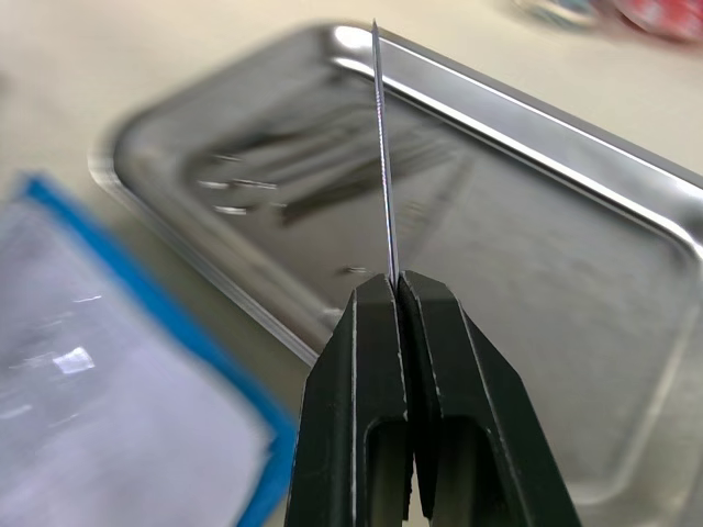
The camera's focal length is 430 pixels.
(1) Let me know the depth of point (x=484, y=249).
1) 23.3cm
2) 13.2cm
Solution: 1)
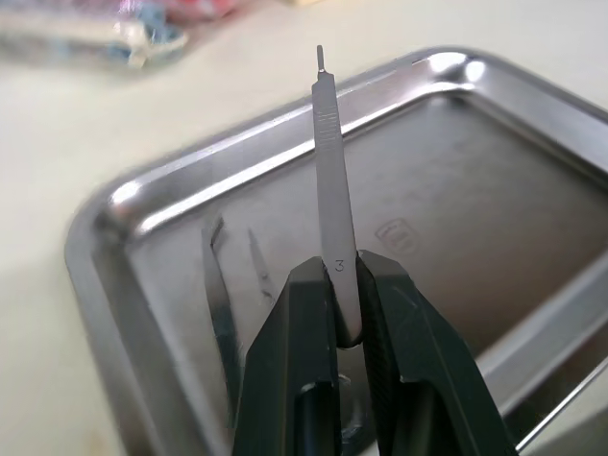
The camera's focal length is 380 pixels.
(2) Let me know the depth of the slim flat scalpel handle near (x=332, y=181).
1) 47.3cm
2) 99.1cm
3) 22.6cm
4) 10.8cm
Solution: 4)
